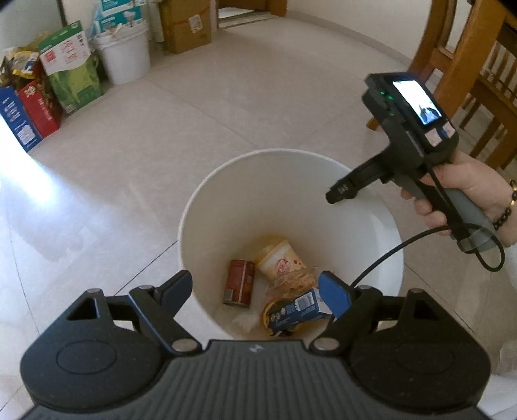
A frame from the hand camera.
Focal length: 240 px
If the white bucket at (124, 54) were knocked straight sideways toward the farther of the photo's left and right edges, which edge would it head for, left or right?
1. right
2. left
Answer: 1.
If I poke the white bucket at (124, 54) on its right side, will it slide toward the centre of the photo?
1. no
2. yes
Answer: 1.
